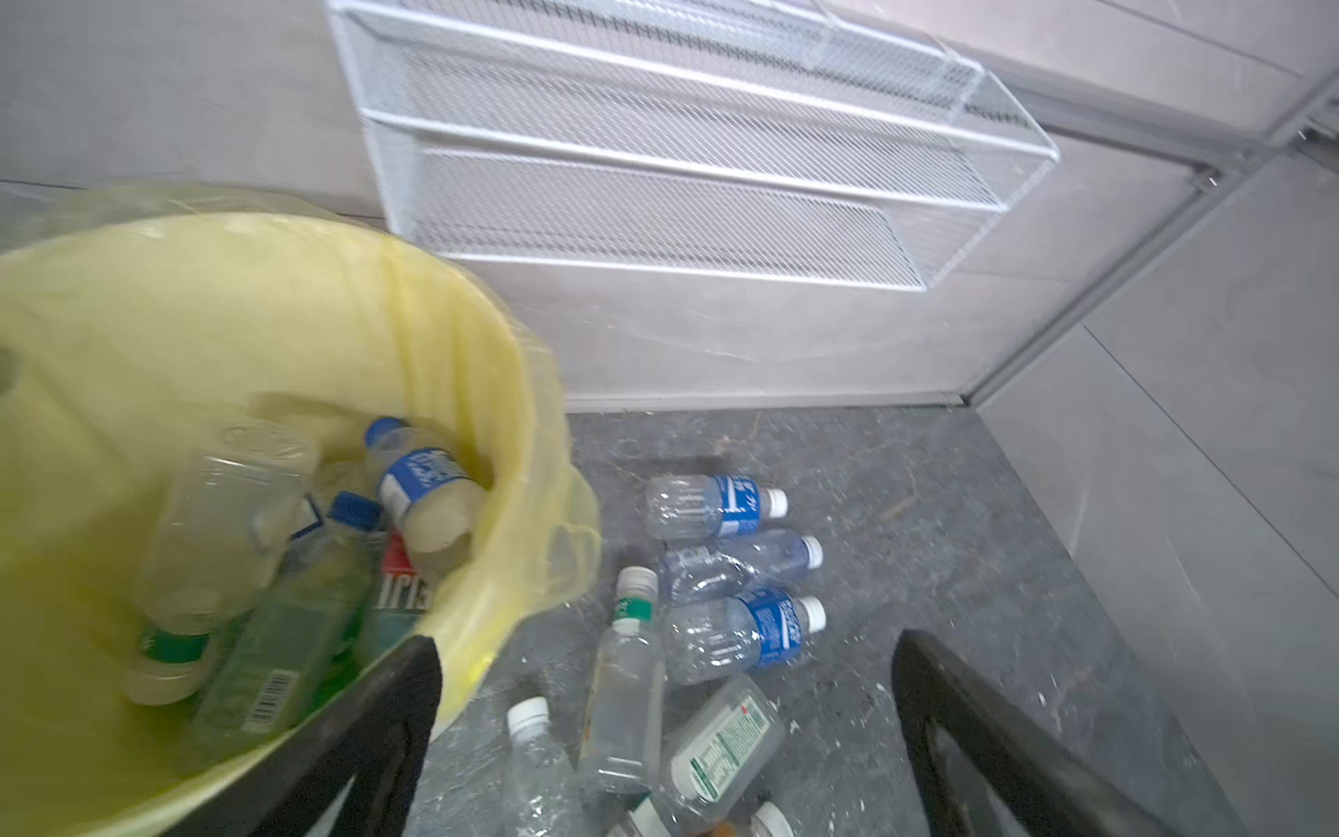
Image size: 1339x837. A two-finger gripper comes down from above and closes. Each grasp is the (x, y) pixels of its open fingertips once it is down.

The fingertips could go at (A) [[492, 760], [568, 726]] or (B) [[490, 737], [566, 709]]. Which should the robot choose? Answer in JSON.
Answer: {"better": "B", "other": "blocked"}

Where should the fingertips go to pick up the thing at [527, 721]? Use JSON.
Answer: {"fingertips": [[497, 737], [559, 709]]}

